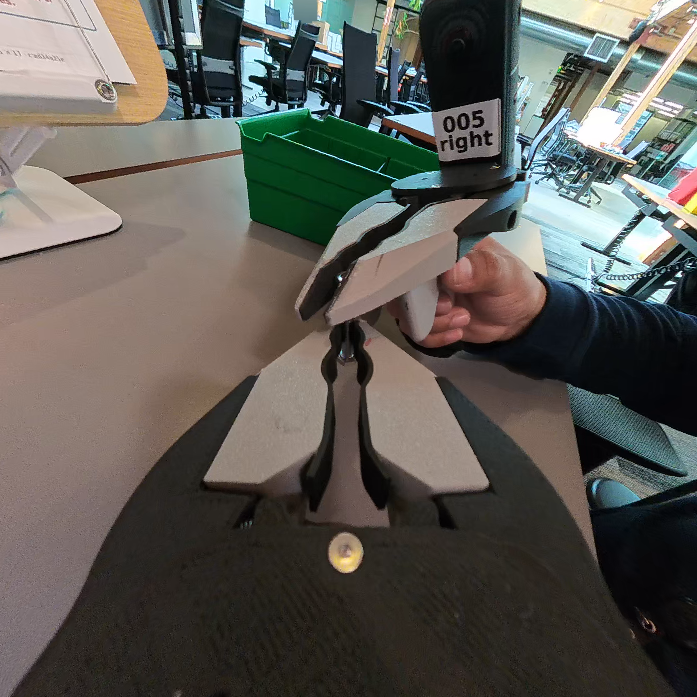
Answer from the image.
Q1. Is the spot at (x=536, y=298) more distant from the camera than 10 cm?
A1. yep

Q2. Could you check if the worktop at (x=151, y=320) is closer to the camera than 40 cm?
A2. yep

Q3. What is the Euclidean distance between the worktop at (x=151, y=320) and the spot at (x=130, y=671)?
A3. It comes to 23.7 cm.

